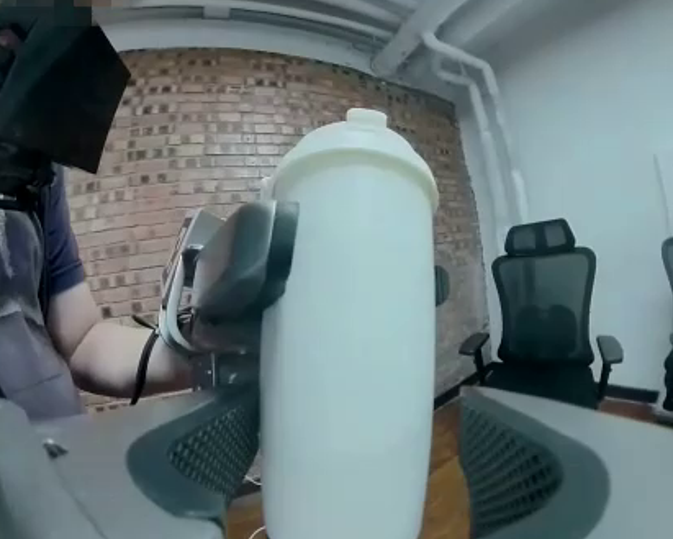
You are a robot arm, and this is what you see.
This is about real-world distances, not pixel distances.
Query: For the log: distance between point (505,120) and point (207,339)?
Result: Just about 72.8 in.
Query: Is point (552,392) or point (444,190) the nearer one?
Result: Point (552,392) is nearer the lens.
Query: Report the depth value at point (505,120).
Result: About 47.6 in.
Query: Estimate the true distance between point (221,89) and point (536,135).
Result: 75.0 in or so.
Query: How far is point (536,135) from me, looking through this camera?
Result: The camera is 47.0 in from point (536,135).
